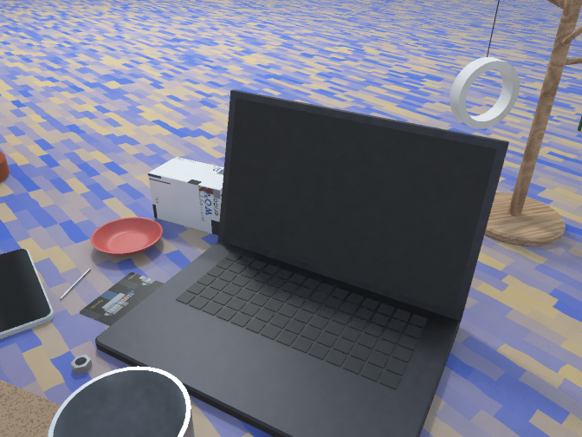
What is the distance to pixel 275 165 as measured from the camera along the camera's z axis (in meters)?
0.61

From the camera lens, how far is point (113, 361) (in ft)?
1.65

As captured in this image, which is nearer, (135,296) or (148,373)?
(148,373)

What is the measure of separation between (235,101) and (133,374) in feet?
1.18

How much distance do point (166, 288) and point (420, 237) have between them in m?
0.30

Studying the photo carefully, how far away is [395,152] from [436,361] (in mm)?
222

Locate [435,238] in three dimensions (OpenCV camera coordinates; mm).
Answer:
(158, 21, 533)

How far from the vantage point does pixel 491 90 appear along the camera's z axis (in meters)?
1.39

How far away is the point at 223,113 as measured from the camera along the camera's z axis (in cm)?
117.4

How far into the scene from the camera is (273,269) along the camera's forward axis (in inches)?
24.38

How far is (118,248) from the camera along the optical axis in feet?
2.20

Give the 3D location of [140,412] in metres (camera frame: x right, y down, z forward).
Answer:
(-0.118, 0.153, 0.392)

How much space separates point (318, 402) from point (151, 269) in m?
0.30

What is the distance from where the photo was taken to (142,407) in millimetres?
390

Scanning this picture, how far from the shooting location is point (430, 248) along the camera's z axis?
1.767 ft

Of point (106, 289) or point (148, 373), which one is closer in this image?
point (148, 373)

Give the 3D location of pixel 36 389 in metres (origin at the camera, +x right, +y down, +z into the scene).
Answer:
(-0.239, 0.161, 0.472)

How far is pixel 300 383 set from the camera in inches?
18.31

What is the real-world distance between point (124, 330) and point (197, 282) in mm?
104

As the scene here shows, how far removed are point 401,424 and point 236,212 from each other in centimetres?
33.6
